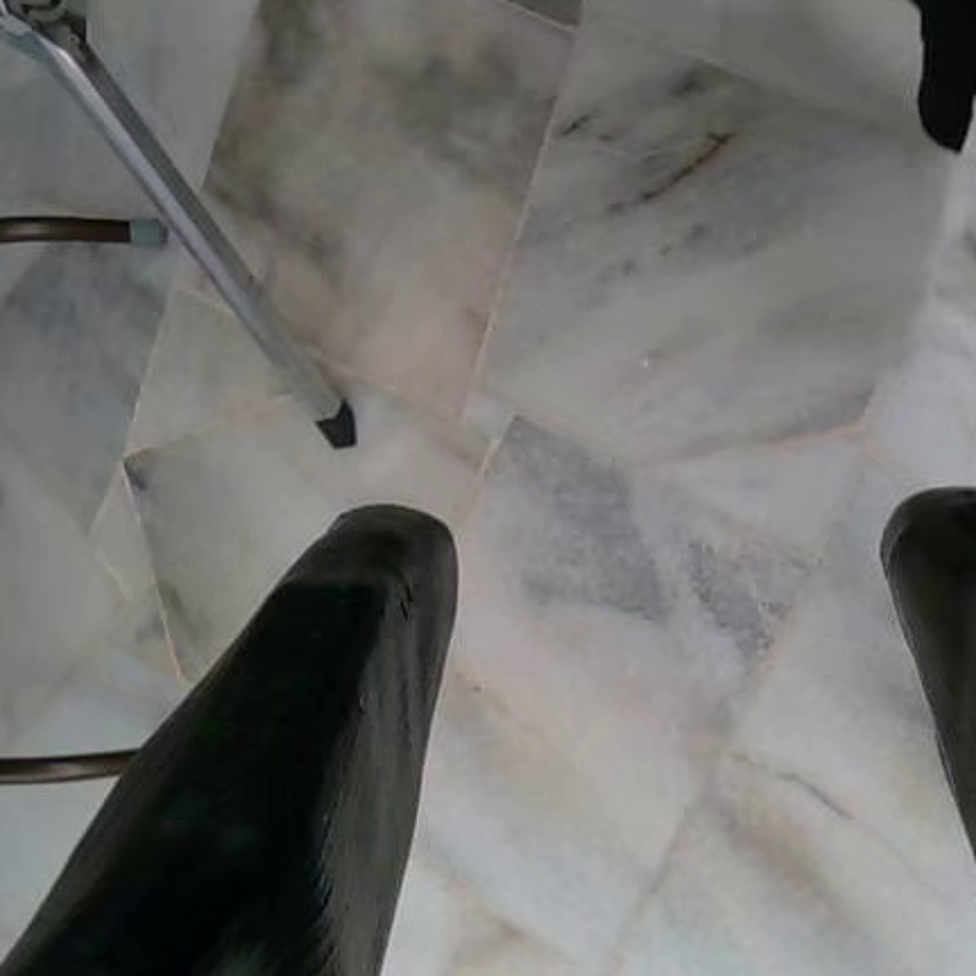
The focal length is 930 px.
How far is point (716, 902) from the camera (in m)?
0.69
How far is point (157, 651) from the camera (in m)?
0.82
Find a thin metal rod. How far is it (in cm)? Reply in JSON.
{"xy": [64, 53], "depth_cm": 51.3}
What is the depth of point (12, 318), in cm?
87.2
